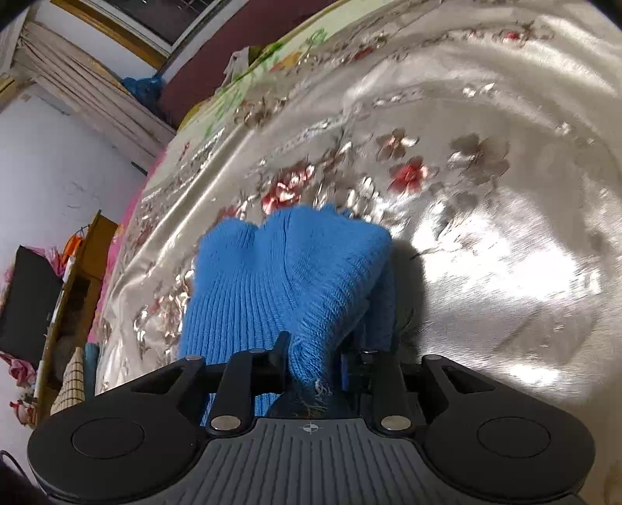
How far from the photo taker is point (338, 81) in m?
0.358

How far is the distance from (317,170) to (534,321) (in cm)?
24.0

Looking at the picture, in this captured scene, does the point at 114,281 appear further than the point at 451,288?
Yes

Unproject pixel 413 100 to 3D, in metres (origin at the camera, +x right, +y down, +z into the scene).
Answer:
(0.099, -0.163, 0.237)

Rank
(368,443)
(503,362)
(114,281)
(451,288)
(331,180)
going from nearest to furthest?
(368,443) < (503,362) < (451,288) < (331,180) < (114,281)

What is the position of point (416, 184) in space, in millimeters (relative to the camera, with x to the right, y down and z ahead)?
(76, -60, 197)

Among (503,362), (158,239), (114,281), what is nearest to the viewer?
(503,362)

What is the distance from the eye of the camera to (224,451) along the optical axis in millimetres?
46

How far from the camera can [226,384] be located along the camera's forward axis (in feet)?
0.224

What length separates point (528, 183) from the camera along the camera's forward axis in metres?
0.138

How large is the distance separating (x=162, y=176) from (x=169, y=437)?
1041mm

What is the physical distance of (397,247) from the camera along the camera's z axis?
187mm

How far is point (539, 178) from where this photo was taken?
0.439ft

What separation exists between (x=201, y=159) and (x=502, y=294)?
694mm

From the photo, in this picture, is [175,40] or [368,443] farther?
[175,40]

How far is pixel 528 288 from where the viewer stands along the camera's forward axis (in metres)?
0.119

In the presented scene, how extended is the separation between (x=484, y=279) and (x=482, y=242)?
0.93 inches

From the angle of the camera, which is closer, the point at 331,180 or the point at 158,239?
the point at 331,180

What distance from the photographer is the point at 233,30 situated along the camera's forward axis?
1.310 m

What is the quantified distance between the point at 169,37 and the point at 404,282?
2.545 metres

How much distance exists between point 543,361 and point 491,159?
0.136 m

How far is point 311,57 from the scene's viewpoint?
0.492m

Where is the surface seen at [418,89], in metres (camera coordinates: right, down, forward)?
(0.107, -0.180, 0.240)
